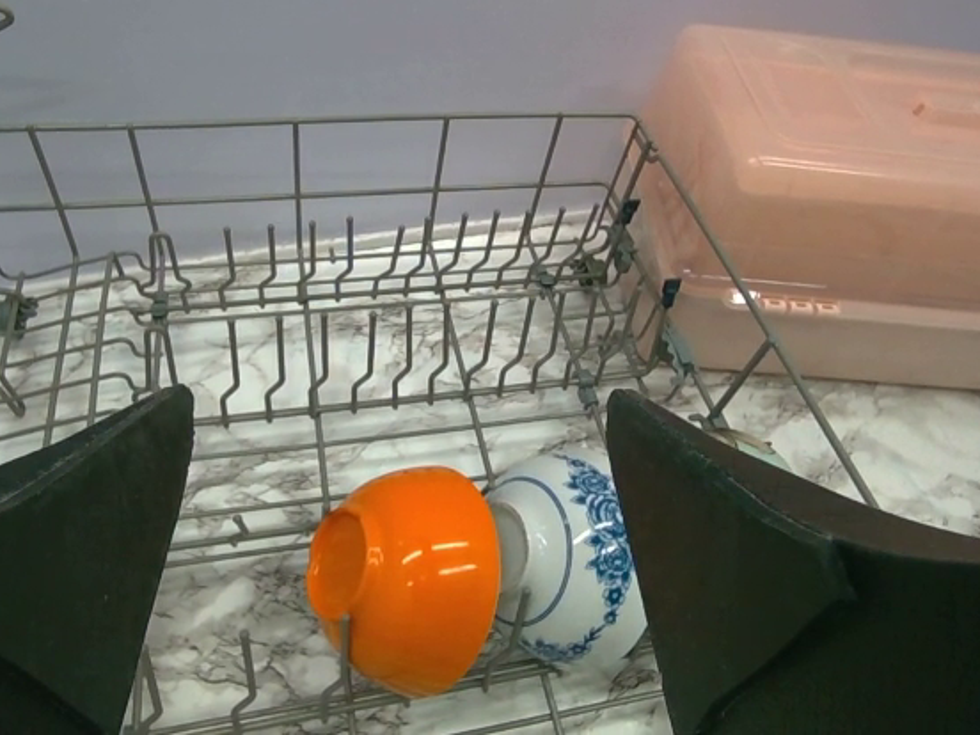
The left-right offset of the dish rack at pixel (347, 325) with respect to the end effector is 6.2 centimeters to the left.
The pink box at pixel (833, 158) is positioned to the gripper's right.
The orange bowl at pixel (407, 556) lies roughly 19.8 centimeters from the fingertips.
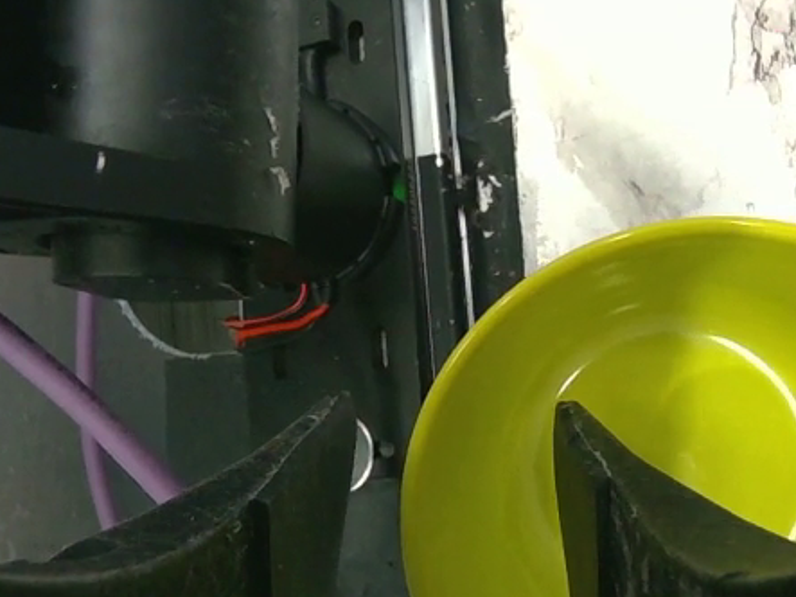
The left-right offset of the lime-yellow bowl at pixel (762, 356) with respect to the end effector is 7.3 centimeters to the right.
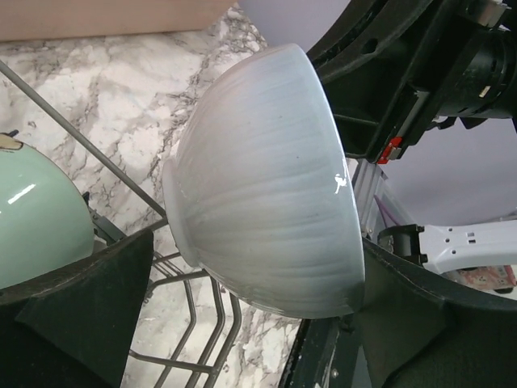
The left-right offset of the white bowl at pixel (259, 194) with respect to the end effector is 0.6 centimeters to the right.
